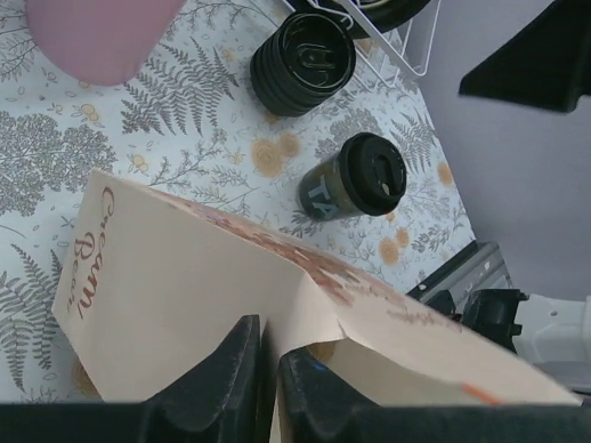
fingertips → the lidless black cup at pixel (304, 64) (cm) = 40.2
